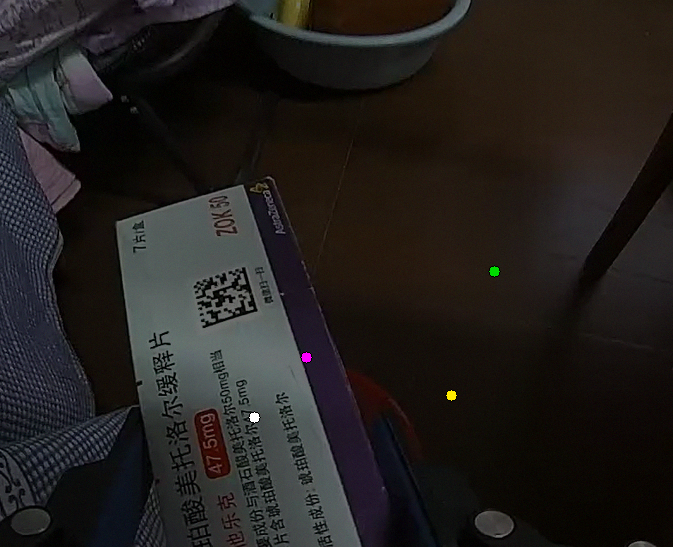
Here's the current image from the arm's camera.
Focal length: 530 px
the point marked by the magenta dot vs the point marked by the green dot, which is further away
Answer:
Comparing the point marked by the green dot and the point marked by the magenta dot, the more distant object is the point marked by the green dot.
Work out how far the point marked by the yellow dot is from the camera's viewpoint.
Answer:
From the lens, the point marked by the yellow dot is about 609 millimeters away.
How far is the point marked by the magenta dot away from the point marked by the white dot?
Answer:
The direct distance between the point marked by the magenta dot and the point marked by the white dot works out to 17 millimeters.
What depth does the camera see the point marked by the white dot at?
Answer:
From the lens, the point marked by the white dot is about 101 millimeters away.
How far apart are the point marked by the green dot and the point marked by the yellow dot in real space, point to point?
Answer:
Between the point marked by the green dot and the point marked by the yellow dot, the distance is 178 millimeters.
